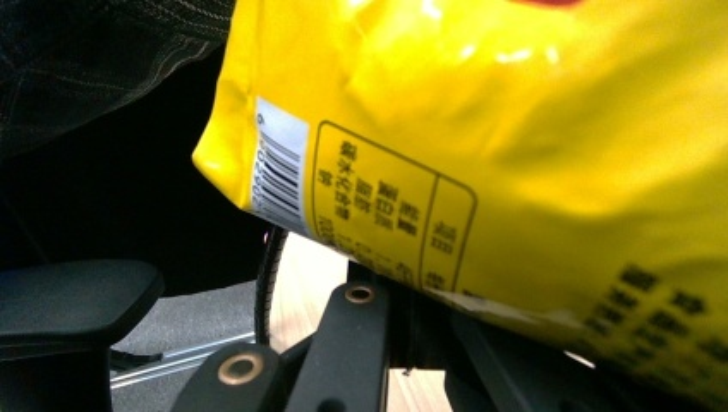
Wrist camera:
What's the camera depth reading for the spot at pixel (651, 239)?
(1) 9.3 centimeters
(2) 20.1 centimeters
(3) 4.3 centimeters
3

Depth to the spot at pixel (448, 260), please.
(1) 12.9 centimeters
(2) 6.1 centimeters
2

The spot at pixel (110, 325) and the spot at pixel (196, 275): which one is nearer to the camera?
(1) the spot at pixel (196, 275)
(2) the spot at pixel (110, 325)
2

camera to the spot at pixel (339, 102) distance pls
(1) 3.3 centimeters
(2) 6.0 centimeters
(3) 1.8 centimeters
2

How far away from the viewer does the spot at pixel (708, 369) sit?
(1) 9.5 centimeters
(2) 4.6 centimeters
2

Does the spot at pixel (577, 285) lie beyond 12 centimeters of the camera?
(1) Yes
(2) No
2

